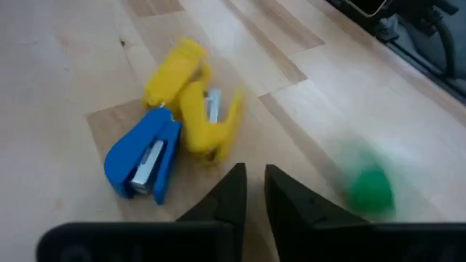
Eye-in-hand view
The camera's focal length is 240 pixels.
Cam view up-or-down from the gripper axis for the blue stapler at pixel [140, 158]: up
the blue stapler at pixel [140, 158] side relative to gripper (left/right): left
